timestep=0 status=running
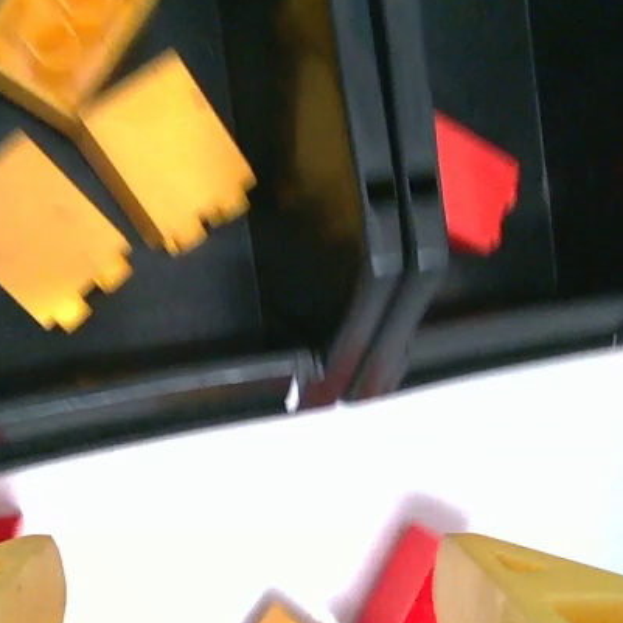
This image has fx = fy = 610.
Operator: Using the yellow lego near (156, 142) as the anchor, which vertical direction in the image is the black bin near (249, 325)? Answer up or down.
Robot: down
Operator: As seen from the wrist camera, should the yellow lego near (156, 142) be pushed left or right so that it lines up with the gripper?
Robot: right
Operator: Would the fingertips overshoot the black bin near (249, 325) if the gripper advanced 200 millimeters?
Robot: Yep.
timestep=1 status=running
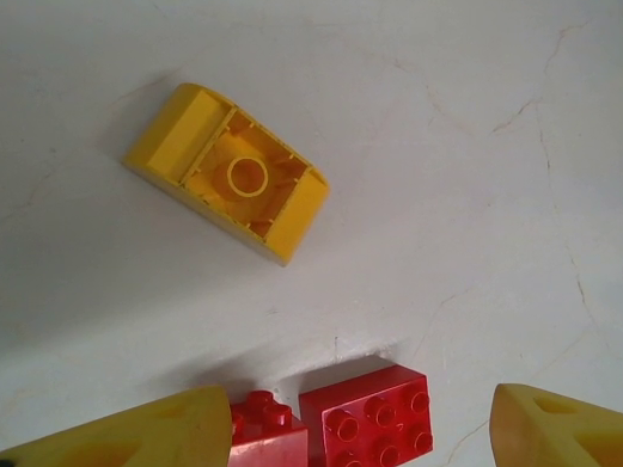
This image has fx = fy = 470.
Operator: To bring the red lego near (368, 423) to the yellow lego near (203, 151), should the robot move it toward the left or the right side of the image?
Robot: left
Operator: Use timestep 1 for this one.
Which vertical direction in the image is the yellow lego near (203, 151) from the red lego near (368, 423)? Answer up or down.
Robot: up
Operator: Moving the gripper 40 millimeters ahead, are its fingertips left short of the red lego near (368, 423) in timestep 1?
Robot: Yep.
